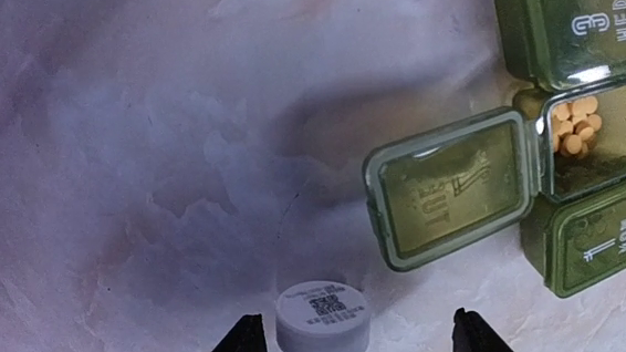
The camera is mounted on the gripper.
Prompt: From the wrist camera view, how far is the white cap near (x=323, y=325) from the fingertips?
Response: about 1.2 cm

